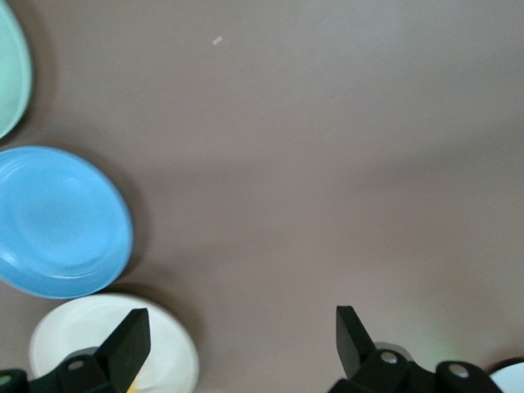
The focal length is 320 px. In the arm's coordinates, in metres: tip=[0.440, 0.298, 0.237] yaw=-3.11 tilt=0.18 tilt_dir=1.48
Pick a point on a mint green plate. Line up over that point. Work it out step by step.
Mint green plate: pixel (15, 60)
Spot straight below the gripper: (257, 189)
Error right in the picture ≈ -0.256 m
Error up in the picture ≈ 0.151 m
Picture right, in the arm's axes = (cos(yaw), sin(yaw)) = (cos(-3.11), sin(-3.11)) = (-1.000, -0.032)
Picture up, in the arm's axes = (-sin(yaw), cos(yaw)) = (0.032, -1.000)
Move = error right × picture right + error up × picture up = -0.256 × (-1.000, -0.032) + 0.151 × (0.032, -1.000) = (0.261, -0.143) m
Goal = tip + move = (0.440, 0.298) + (0.261, -0.143) = (0.701, 0.155) m
Distance to move = √(0.261² + (-0.143)²) = 0.298 m
Lined up before the move (within 0.02 m)? 0.298 ≥ 0.02, so no
